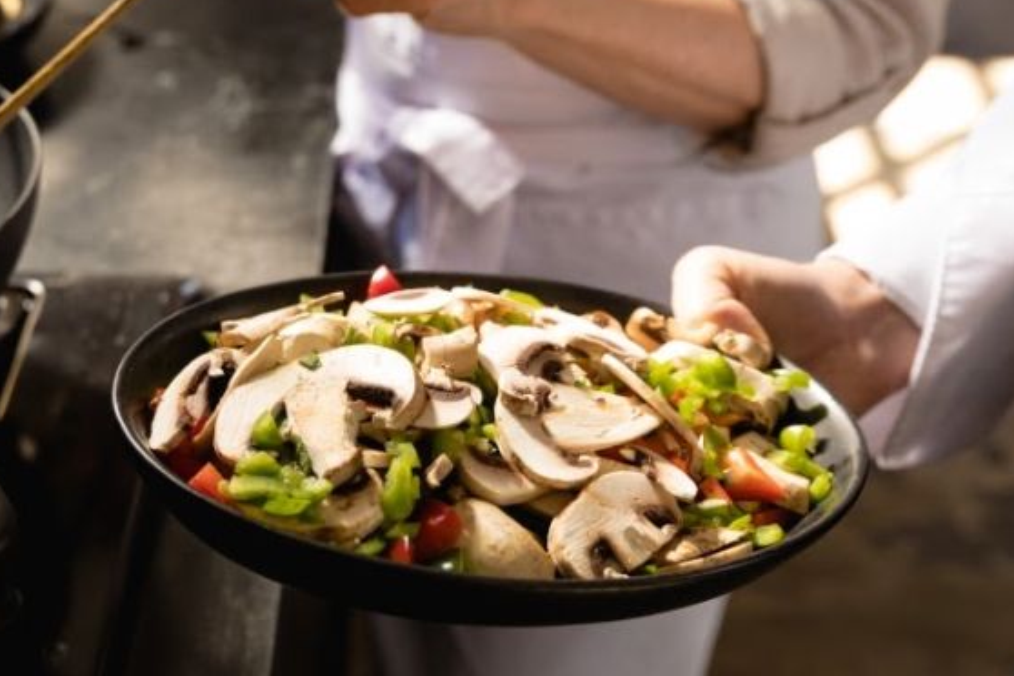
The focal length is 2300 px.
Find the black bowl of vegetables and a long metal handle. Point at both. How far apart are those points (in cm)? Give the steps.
Black bowl of vegetables: pixel (480, 447), depth ≈ 80.6 cm
Long metal handle: pixel (64, 55), depth ≈ 90.5 cm
Gap across the image ≈ 21.4 cm
Depth gap = 90.5 - 80.6 = 9.9 cm
Total distance = √(gap across the image² + depth gap²) = √(21.4² + 9.9²) = 23.6 cm
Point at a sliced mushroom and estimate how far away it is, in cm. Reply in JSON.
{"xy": [349, 404], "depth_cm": 78.4}
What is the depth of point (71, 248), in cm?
110.5
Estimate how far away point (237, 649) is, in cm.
85.6
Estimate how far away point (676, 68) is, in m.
1.032
